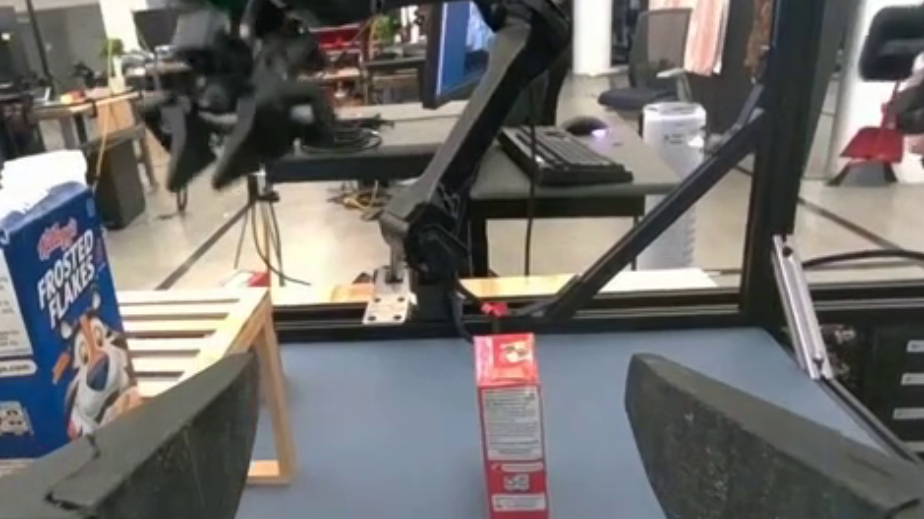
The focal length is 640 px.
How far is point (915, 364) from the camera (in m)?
0.677
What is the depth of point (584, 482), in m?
0.488
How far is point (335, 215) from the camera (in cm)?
404.6
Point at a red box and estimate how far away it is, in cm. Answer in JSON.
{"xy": [510, 398], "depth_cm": 41.1}
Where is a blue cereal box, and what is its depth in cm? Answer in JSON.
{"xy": [2, 262], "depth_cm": 21.8}
